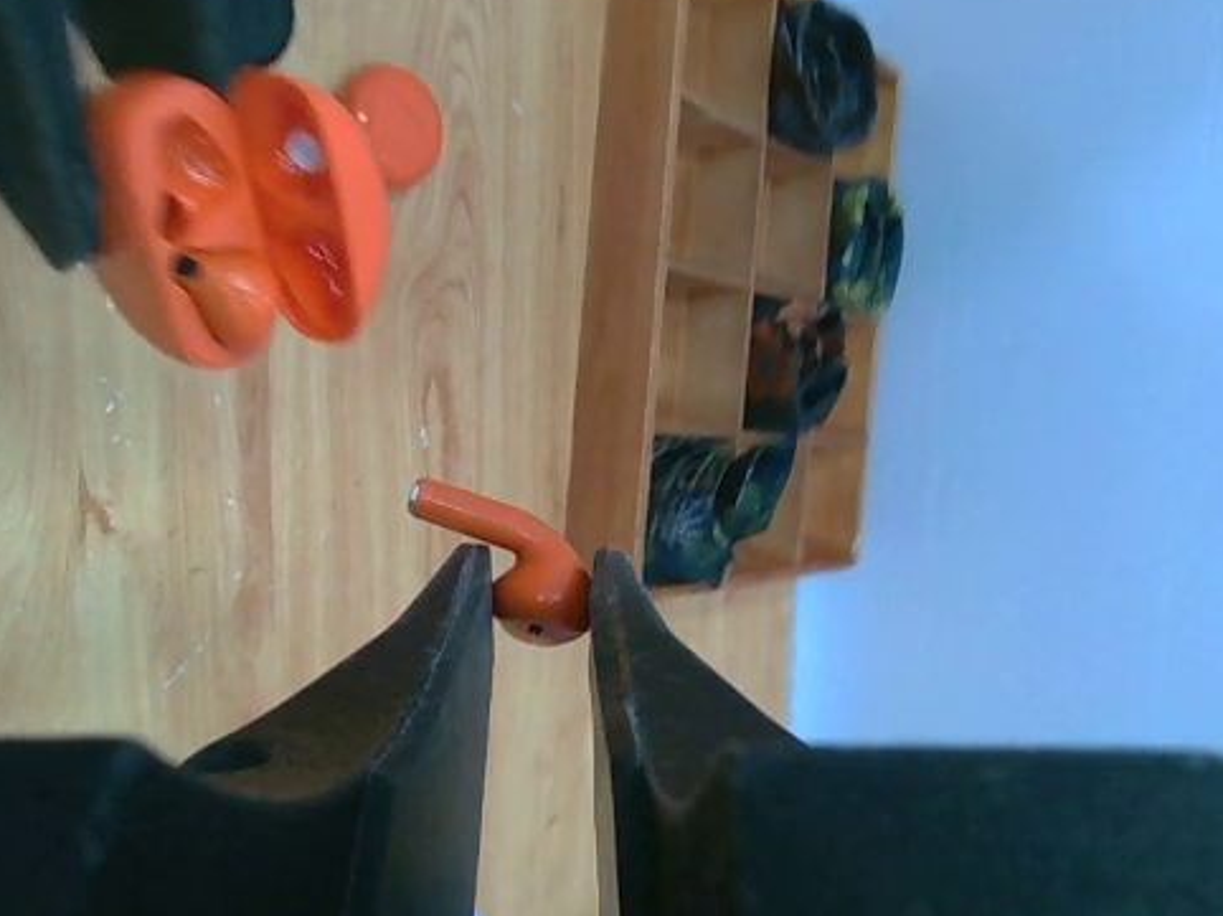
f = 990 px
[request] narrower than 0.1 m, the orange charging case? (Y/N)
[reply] Y
